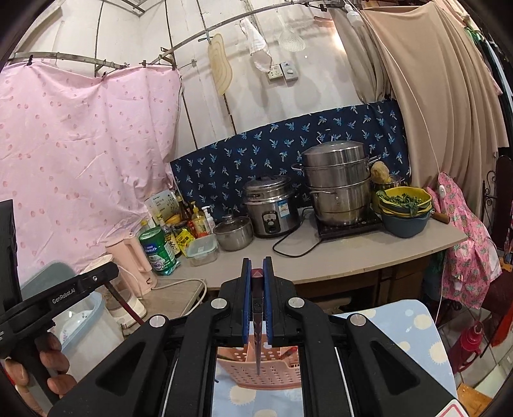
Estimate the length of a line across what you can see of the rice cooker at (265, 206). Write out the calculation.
Actual size: about 22.3 cm
Edge pixels: (247, 210), (295, 201)
Size in pixels = sqrt((295 - 247)^2 + (210 - 201)^2) = 49 px
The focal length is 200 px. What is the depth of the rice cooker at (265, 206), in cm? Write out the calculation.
Distance from the camera = focal length * actual size / size in pixels = 200 * 22.3 / 49 = 91.0 cm
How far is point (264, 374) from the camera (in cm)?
28.1
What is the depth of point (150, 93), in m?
0.897
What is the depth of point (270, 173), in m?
1.102
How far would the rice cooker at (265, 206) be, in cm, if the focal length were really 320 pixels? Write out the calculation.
Distance from the camera = focal length * actual size / size in pixels = 320 * 22.3 / 49 = 145.6 cm
